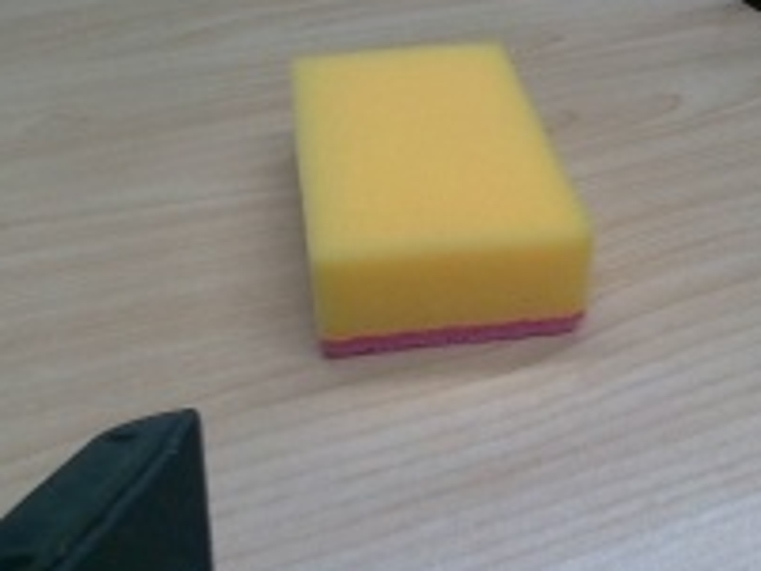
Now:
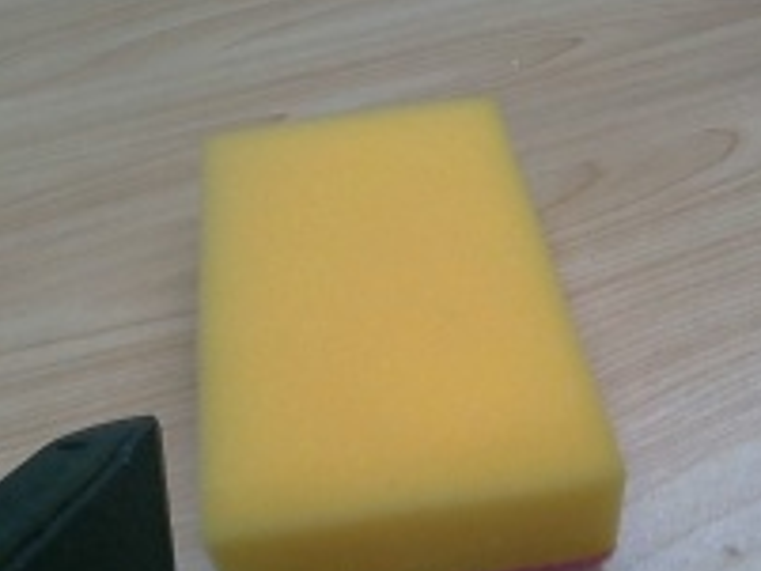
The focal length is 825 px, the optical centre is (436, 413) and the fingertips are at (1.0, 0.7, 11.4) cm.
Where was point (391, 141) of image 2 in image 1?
[430, 64]
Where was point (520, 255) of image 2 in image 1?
[524, 129]
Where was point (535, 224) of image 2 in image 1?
[535, 114]
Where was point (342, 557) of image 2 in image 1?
[399, 289]
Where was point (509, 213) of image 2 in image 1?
[514, 105]
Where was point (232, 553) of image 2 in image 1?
[324, 276]
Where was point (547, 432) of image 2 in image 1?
[540, 211]
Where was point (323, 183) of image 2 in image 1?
[382, 85]
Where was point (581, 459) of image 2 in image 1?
[563, 225]
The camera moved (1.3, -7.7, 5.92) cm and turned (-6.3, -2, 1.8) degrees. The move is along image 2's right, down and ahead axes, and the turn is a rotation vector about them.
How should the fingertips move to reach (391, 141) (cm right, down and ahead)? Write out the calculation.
Match in image 1: (430, 64)
Lens distortion: small
Without the rotation = (430, 64) rotated by (6.3, 2, -1.8) degrees = (446, -49)
Parallax in y = -49 - 141 = -190 px
Pixels from centre = -49 - 413 = -462 px
Depth = (focal length * move down - pixels from centre * move ahead) / parallax = (825 * (-7.7) - (-462) * 5.92) / (-190) = (-6352.5 - (-2735.04)) / (-190) = -3617.46 / (-190) = 19.0 cm
Right of the camera = (x - centre x) * depth / focal length = (391 - 436) * 19.0 / 825 = -1.0 cm
Down from the camera = (y - centre y) * depth / focal length = (141 - 413) * 19.0 / 825 = -6.3 cm
From the fingertips = (right, down, depth) - fingertips = (-1.0, -6.3, 19.0) - (1.0, 0.7, 11.4) = (-2.0, -7.0, 7.6) cm
Between the fingers? no
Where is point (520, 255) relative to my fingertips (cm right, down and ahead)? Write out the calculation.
Match in image 1: (524, 129)
Lens distortion: small
Without the rotation = (524, 129) rotated by (6.3, 2, -1.8) degrees = (547, 18)
Parallax in y = 18 - 255 = -237 px
Pixels from centre = 18 - 413 = -395 px
Depth = (focal length * move down - pixels from centre * move ahead) / parallax = (825 * (-7.7) - (-395) * 5.92) / (-237) = (-6352.5 - (-2338.4)) / (-237) = -4014.1 / (-237) = 16.9 cm
Right of the camera = (x - centre x) * depth / focal length = (520 - 436) * 16.9 / 825 = 1.7 cm
Down from the camera = (y - centre y) * depth / focal length = (255 - 413) * 16.9 / 825 = -3.2 cm
From the fingertips = (right, down, depth) - fingertips = (1.7, -3.2, 16.9) - (1.0, 0.7, 11.4) = (0.7, -3.9, 5.5) cm
Between the fingers? no
